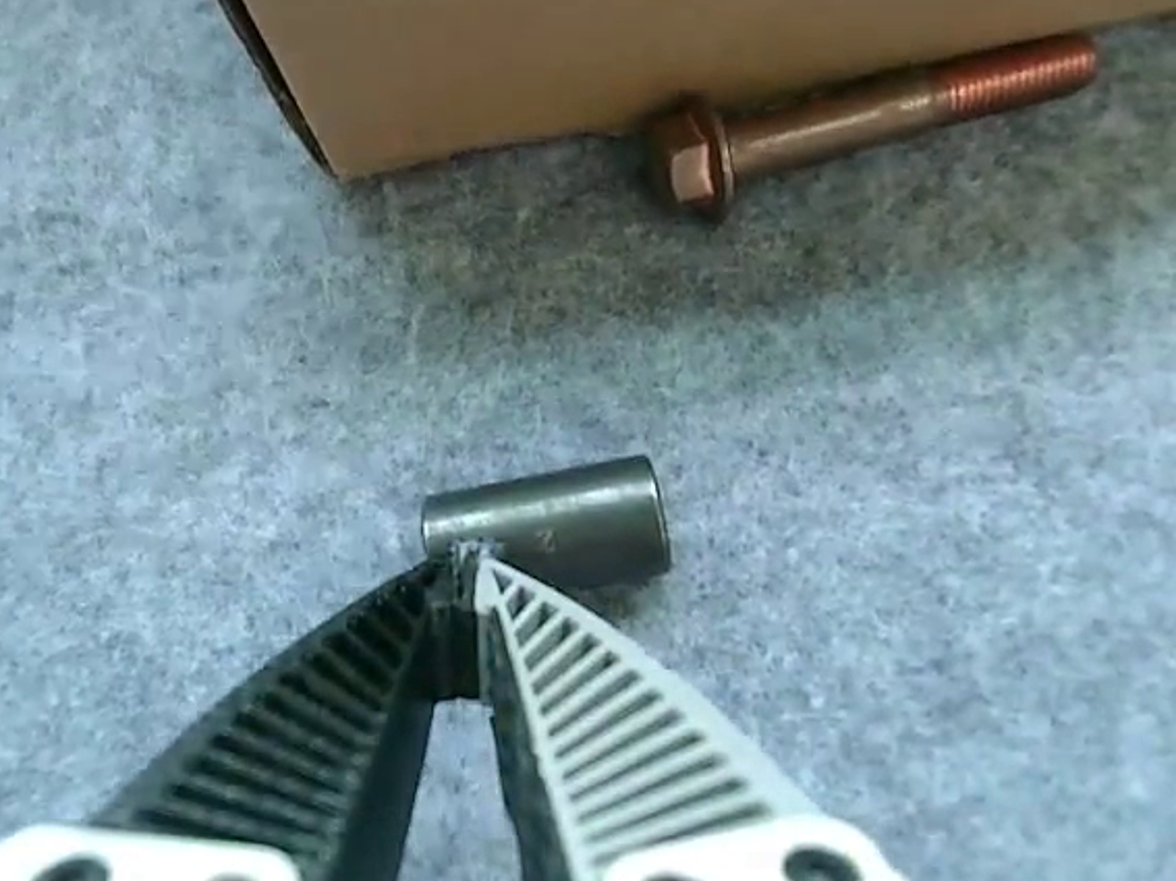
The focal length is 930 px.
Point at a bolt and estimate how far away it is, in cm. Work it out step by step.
Position in the image: (876, 104)
Edge pixels: (653, 167), (1049, 98)
Apparent span = sqrt((1049 - 653)^2 + (167 - 98)^2) = 402 px
Physical span ≈ 6.7 cm
Distance from the camera = focal length * physical span / apparent span = 930 * 6.7 / 402 = 15.5 cm
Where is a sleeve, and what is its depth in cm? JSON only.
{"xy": [548, 523], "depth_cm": 13.1}
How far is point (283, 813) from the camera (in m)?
0.083
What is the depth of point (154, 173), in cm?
17.1
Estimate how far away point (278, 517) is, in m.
0.150
